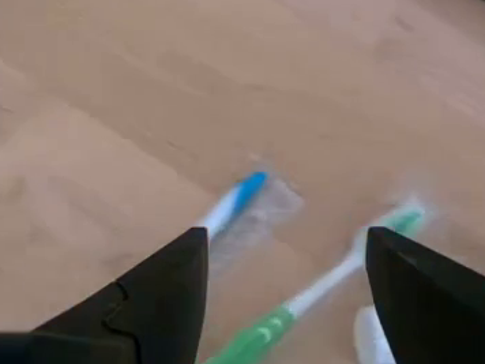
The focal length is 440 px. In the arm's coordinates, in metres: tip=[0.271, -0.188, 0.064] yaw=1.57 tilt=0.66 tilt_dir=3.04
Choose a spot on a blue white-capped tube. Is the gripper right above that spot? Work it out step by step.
Blue white-capped tube: at (240, 195)
Spot straight below the gripper: (258, 264)
Error right in the picture: about -0.007 m
Error up in the picture: about 0.027 m
Picture right, in the arm's axes = (cos(yaw), sin(yaw)) = (cos(1.57), sin(1.57)) = (0.001, 1.000)
Picture up, in the arm's axes = (-sin(yaw), cos(yaw)) = (-1.000, 0.001)
Move = error right * picture right + error up * picture up = -0.007 * (0.001, 1.000) + 0.027 * (-1.000, 0.001) = (-0.027, -0.007) m
New position = tip + move = (0.271, -0.188) + (-0.027, -0.007) = (0.244, -0.195) m
Distance to move = sqrt((-0.027)^2 + (-0.007)^2) = 0.028 m
Lined up (within 0.02 m)? 0.028 >= 0.02, so no
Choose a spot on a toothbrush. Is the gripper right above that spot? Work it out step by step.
Toothbrush: at (235, 361)
Spot straight below the gripper: (258, 264)
Error right in the picture: about -0.009 m
Error up in the picture: about -0.035 m
Picture right, in the arm's axes = (cos(yaw), sin(yaw)) = (cos(1.57), sin(1.57)) = (0.001, 1.000)
Picture up, in the arm's axes = (-sin(yaw), cos(yaw)) = (-1.000, 0.001)
Move = error right * picture right + error up * picture up = -0.009 * (0.001, 1.000) + (-0.035) * (-1.000, 0.001) = (0.035, -0.009) m
New position = tip + move = (0.271, -0.188) + (0.035, -0.009) = (0.306, -0.197) m
Distance to move = sqrt(0.035^2 + (-0.009)^2) = 0.036 m
Lined up (within 0.02 m)? 0.036 >= 0.02, so no
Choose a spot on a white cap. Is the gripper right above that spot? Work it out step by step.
White cap: at (376, 361)
Spot straight below the gripper: (258, 264)
Error right in the picture: about 0.046 m
Error up in the picture: about -0.036 m
Picture right, in the arm's axes = (cos(yaw), sin(yaw)) = (cos(1.57), sin(1.57)) = (0.001, 1.000)
Picture up, in the arm's axes = (-sin(yaw), cos(yaw)) = (-1.000, 0.001)
Move = error right * picture right + error up * picture up = 0.046 * (0.001, 1.000) + (-0.036) * (-1.000, 0.001) = (0.036, 0.046) m
New position = tip + move = (0.271, -0.188) + (0.036, 0.046) = (0.307, -0.142) m
Distance to move = sqrt(0.036^2 + 0.046^2) = 0.058 m
Lined up (within 0.02 m)? 0.058 >= 0.02, so no
